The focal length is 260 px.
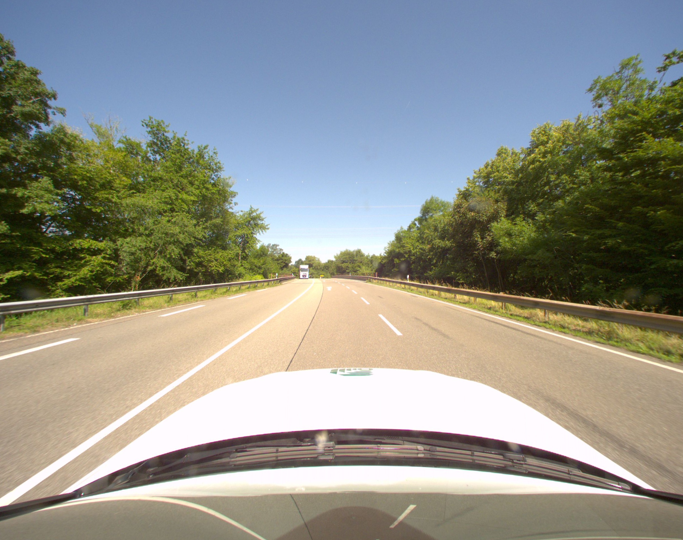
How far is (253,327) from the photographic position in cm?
722

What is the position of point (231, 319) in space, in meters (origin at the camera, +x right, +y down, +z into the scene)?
(-3.57, 1.59, 8.71)

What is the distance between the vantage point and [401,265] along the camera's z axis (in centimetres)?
3426

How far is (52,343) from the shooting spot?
5.93 m

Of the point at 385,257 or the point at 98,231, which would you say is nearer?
the point at 98,231

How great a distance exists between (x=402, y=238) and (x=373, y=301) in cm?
2430

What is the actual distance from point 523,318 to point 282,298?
11.6m

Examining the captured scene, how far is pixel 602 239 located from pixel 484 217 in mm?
8307

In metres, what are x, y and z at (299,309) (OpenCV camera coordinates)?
(-1.66, 1.56, 10.56)

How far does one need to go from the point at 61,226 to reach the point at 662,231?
29.7m

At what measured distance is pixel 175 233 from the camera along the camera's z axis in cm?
1850

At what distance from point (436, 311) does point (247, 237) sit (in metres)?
40.5

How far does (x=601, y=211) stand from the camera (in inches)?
386

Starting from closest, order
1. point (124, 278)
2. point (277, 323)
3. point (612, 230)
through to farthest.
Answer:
point (277, 323)
point (612, 230)
point (124, 278)

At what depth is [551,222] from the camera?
14044mm

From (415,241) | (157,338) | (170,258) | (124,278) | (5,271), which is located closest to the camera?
(157,338)

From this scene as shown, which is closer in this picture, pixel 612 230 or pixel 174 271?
pixel 612 230

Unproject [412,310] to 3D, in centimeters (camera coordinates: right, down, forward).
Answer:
(269, 152, 993)

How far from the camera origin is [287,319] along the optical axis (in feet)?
27.6

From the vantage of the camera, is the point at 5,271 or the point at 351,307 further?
the point at 5,271

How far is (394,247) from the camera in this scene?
118 ft

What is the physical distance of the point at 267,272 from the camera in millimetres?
41865

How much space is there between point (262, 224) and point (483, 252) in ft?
115
